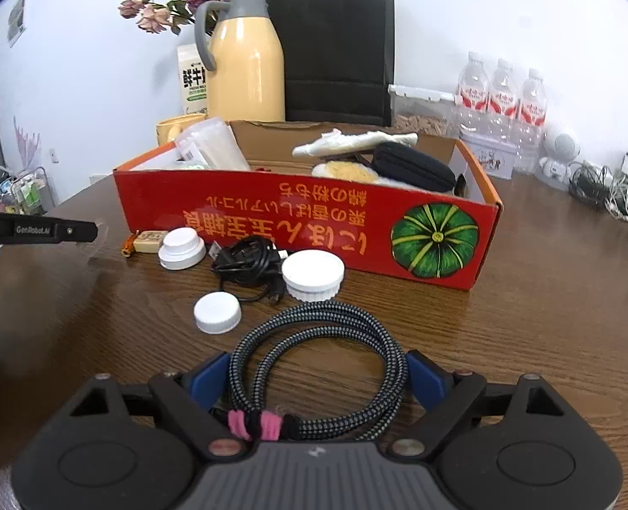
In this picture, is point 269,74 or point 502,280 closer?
point 502,280

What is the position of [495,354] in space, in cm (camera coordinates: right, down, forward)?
(11.3, 6.0, 16.4)

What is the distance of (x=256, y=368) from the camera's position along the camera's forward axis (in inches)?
6.15

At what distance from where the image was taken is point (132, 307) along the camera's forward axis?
0.198 m

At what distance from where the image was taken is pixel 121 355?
6.37 inches

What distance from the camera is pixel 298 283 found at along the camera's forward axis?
0.196 meters

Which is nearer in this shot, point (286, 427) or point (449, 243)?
point (286, 427)

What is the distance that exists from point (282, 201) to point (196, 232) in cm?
9.2

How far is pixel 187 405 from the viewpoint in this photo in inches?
2.66

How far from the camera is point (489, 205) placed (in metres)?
0.173

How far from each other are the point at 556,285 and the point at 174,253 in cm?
33.3

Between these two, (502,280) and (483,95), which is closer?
(502,280)

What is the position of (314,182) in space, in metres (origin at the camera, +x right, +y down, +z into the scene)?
(0.000, -0.048, 0.200)

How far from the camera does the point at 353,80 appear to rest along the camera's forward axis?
0.509 meters

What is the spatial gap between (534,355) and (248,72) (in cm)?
52.1

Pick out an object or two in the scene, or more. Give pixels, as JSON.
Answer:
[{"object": "coiled black-and-grey braided cable", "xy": [318, 348]}]

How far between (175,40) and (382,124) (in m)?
0.651

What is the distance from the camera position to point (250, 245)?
24.0 cm
